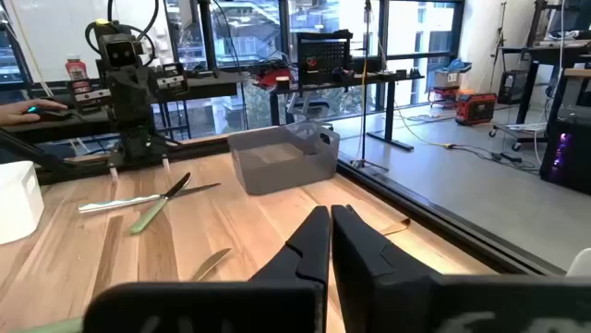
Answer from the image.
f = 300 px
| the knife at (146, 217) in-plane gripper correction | left by 256 millimeters, then down by 184 millimeters |
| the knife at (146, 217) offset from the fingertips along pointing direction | 315 millimeters |
